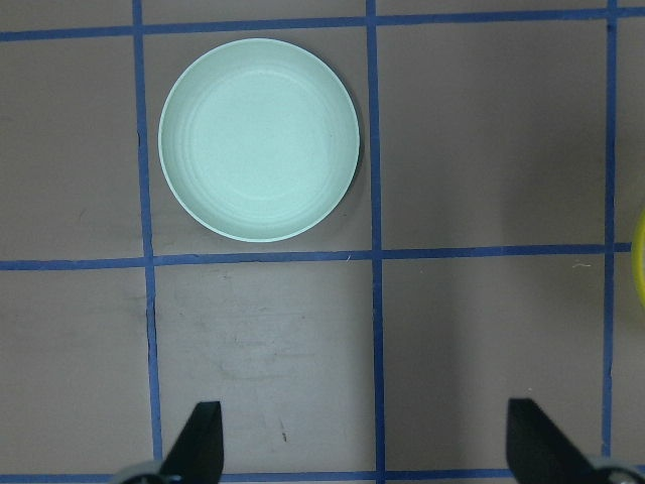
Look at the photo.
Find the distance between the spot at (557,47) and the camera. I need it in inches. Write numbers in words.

nineteen inches

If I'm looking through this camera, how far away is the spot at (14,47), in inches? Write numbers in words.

nineteen inches

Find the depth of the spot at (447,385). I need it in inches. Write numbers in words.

twenty inches

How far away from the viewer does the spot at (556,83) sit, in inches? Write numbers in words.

nineteen inches

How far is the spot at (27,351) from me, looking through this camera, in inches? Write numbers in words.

twenty inches

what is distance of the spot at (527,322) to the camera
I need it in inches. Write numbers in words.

nineteen inches

